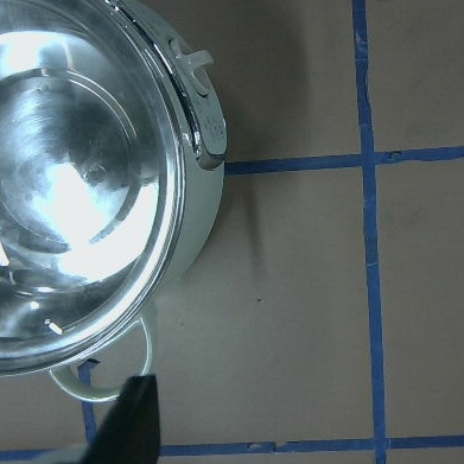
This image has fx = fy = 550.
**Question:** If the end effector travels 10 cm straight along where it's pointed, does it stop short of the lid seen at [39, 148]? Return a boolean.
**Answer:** True

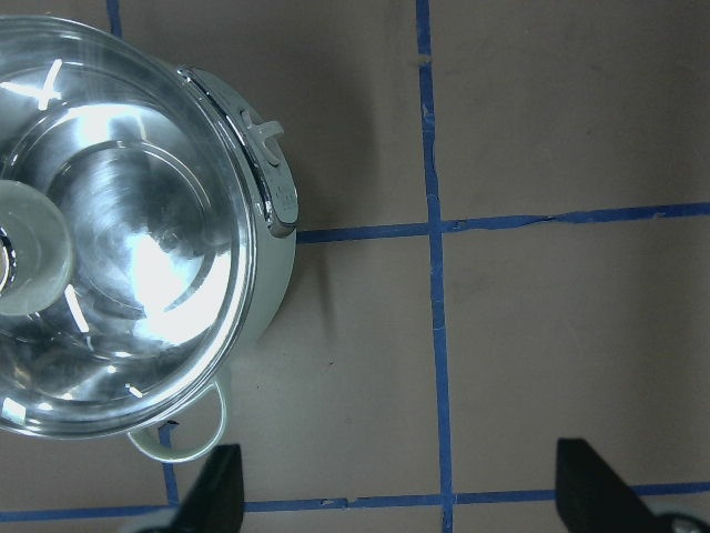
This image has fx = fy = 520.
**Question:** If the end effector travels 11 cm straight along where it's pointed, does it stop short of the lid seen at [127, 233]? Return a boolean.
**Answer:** True

